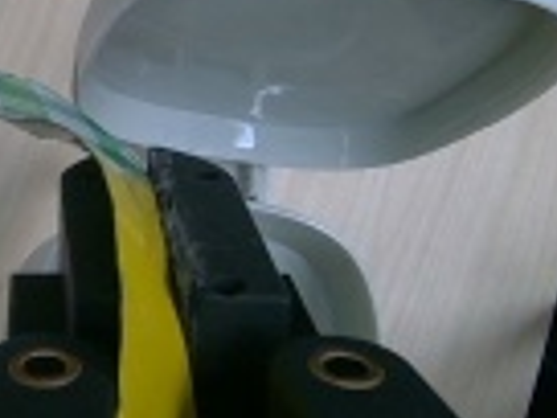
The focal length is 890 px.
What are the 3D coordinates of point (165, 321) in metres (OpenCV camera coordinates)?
(-0.011, 0.011, 0.087)

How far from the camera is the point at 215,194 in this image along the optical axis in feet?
0.347

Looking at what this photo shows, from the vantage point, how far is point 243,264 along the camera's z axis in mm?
88

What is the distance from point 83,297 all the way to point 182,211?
0.058 ft

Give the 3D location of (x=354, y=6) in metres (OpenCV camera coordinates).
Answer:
(0.011, -0.032, 0.145)

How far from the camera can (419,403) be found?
0.237 ft

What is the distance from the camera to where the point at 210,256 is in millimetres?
89

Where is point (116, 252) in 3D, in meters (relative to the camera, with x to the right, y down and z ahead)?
(-0.017, 0.005, 0.092)

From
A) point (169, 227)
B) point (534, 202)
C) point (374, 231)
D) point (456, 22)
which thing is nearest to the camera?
point (169, 227)

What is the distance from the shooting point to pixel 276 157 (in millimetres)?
190

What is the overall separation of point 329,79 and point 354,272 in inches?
1.75

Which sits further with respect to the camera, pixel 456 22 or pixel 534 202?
pixel 534 202

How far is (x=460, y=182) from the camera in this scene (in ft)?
1.117

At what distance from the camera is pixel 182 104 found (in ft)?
0.586

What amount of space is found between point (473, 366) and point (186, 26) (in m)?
0.210

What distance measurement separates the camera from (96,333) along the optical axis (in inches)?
3.34

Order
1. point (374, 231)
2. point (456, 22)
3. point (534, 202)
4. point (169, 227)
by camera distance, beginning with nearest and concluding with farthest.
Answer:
point (169, 227) → point (456, 22) → point (374, 231) → point (534, 202)

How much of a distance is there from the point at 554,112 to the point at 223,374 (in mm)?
305

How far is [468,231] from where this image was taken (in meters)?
0.337

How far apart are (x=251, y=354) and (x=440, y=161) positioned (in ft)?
0.867

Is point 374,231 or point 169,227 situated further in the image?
point 374,231

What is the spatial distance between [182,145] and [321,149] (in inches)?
1.13
